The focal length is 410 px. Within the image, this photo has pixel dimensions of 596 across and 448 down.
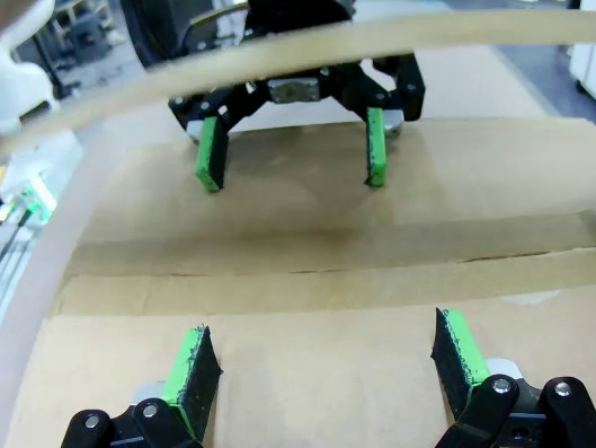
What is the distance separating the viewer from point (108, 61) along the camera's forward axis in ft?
10.614

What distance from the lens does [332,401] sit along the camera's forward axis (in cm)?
13.3

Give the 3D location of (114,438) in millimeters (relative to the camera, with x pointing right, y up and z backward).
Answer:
(-47, -54, -87)

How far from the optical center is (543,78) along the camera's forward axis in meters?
2.263

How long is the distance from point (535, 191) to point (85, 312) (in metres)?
0.247

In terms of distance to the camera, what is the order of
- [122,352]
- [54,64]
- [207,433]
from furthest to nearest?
[54,64] > [122,352] > [207,433]

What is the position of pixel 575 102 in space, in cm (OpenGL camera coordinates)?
(169.3, 76.0, -204.6)

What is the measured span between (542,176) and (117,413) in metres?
0.249

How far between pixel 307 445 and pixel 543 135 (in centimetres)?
24.1

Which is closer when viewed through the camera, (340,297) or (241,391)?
(241,391)

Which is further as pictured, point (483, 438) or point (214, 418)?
point (214, 418)

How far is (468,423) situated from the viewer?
0.262 ft

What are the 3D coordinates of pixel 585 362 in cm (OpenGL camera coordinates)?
(11.1, -5.3, -12.5)

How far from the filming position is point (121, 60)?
125.98 inches

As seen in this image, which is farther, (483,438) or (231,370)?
(231,370)

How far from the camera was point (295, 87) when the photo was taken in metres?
0.237

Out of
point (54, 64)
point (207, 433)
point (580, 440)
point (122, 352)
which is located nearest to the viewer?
point (580, 440)

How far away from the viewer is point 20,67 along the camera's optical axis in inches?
18.37

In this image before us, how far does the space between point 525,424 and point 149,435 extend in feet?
0.298

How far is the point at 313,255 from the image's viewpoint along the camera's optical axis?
19.2cm

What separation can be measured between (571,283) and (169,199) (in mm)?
218

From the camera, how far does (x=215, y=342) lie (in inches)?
6.34

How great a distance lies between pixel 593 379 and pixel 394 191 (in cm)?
13.8
